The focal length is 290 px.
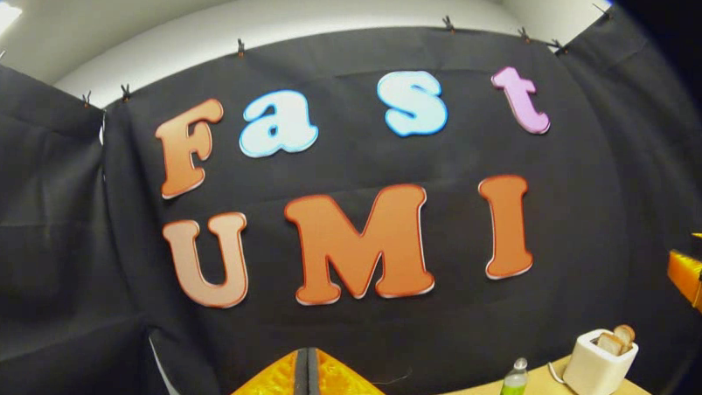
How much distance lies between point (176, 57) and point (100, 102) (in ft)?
1.57

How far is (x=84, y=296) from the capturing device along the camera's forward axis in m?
0.52

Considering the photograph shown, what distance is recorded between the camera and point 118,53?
3.118 feet

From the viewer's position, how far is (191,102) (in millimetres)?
875

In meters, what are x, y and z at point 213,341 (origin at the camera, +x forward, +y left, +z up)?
(0.721, 0.439, -0.534)

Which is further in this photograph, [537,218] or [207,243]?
[207,243]

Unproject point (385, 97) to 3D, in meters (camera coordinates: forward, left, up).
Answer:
(0.766, -0.108, 0.330)

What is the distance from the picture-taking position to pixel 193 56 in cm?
101.0

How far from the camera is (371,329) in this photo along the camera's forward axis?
0.66 m

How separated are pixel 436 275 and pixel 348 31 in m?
0.96

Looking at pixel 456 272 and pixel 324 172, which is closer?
pixel 456 272

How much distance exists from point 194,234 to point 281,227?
1.026ft

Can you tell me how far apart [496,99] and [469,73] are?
0.12 meters

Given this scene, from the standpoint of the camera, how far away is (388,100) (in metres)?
0.76

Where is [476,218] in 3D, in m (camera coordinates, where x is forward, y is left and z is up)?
(0.662, -0.320, -0.048)

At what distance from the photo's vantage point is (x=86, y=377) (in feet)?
1.18

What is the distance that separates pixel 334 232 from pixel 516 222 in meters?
0.48

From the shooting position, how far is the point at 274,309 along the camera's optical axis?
705 mm

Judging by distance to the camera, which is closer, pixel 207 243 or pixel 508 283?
pixel 508 283

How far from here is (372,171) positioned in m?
0.72

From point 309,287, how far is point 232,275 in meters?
0.25
